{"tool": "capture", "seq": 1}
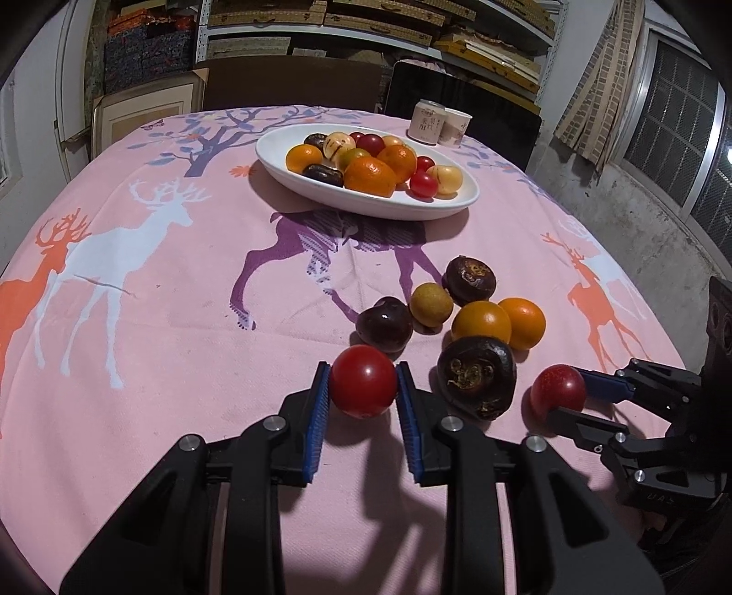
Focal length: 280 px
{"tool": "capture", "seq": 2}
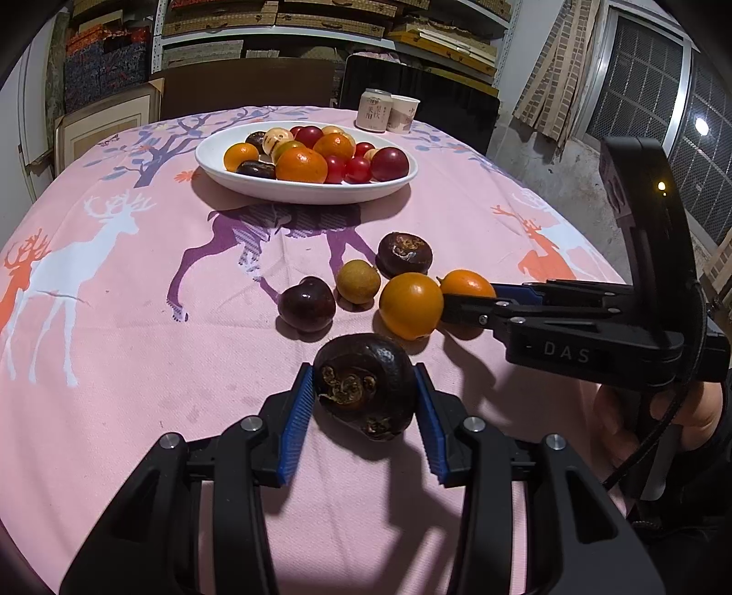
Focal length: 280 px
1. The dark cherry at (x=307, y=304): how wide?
About 3.1 centimetres.
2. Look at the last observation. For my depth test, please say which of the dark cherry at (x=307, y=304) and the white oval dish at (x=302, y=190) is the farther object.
The white oval dish.
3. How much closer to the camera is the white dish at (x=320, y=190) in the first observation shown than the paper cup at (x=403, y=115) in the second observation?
29.4 centimetres.
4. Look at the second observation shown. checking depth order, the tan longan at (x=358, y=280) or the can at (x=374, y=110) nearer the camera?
The tan longan.
